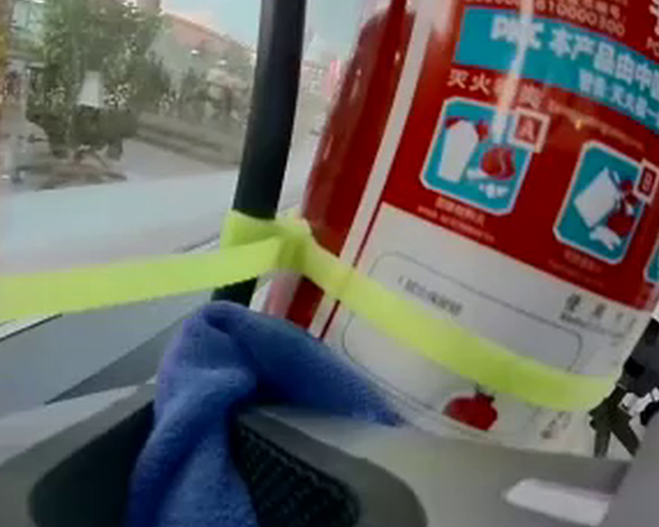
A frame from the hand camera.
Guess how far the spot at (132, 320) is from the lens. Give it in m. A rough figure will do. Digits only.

0.24

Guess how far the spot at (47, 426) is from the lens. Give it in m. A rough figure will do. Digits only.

0.06

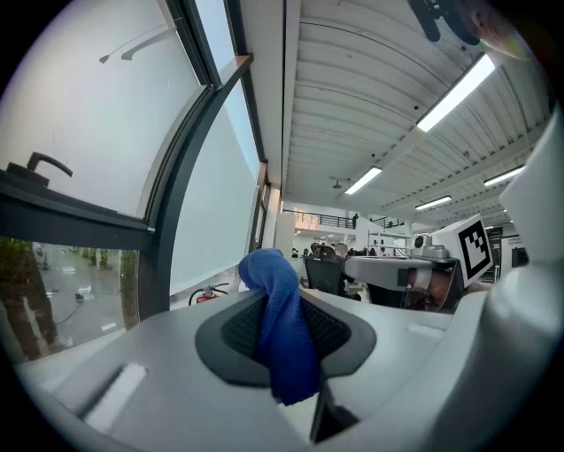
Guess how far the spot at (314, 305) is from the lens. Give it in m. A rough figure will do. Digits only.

0.08

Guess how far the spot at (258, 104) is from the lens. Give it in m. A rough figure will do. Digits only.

1.25

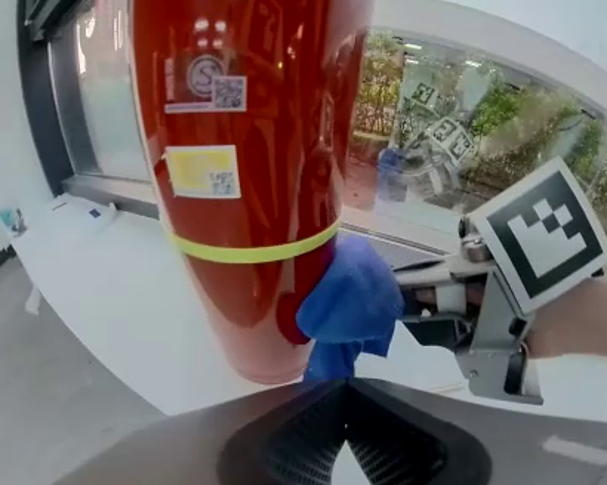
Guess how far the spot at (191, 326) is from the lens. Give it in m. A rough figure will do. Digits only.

0.30

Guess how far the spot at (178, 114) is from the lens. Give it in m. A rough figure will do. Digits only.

0.08

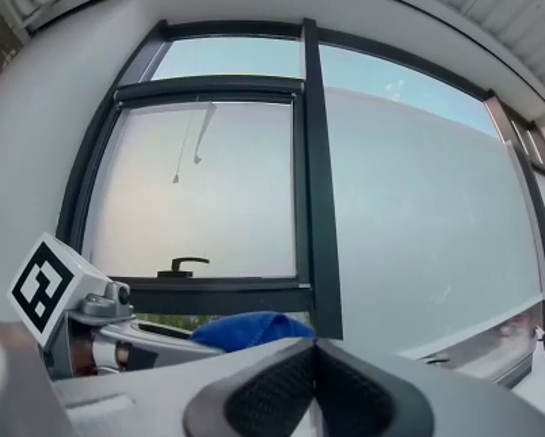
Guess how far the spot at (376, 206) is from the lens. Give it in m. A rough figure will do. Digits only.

0.74

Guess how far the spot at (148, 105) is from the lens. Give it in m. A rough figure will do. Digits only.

0.82

